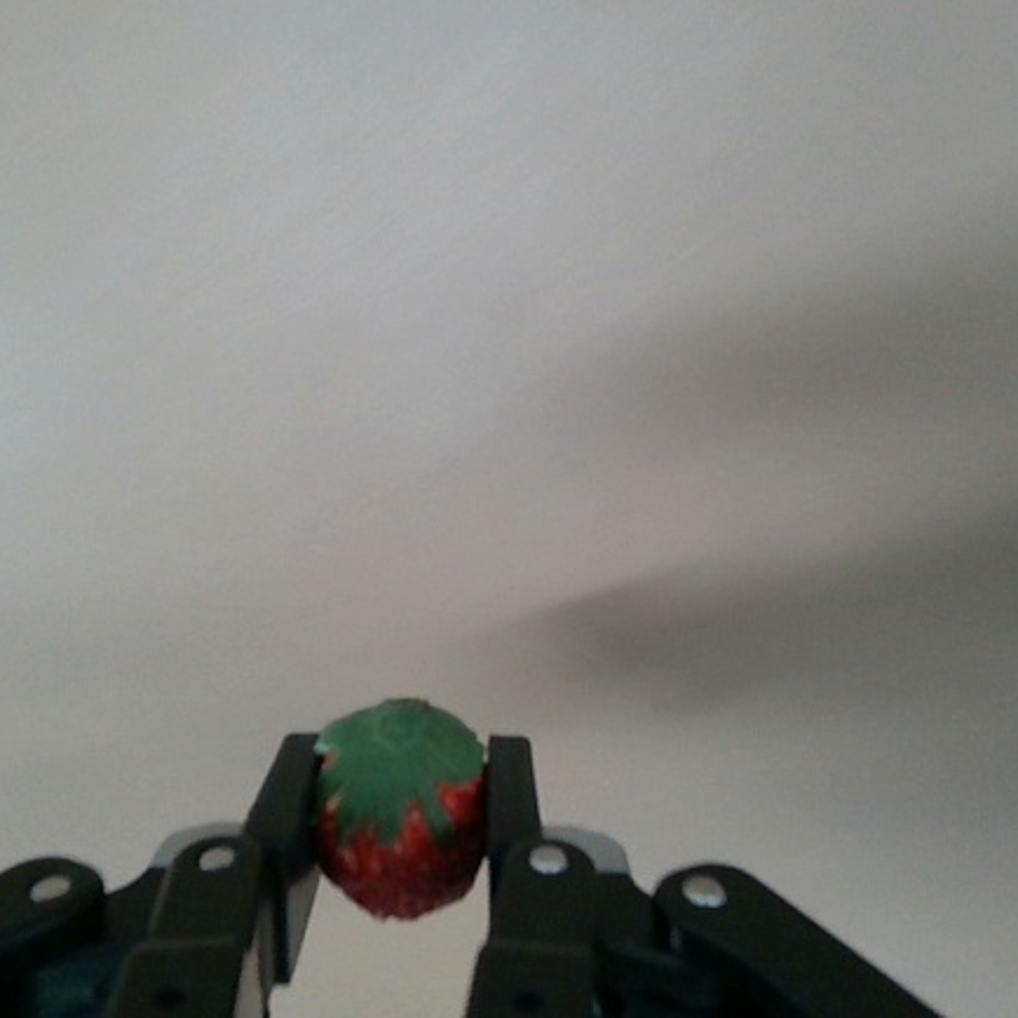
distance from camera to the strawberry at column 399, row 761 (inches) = 5
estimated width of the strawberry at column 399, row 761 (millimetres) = 24
